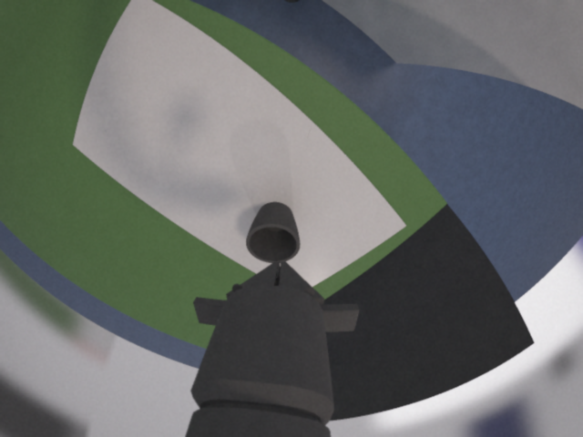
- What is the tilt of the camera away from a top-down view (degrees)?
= 37
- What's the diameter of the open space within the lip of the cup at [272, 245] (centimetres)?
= 6.1
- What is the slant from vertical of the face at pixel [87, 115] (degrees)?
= 90
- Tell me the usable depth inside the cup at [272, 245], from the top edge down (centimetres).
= 5.5
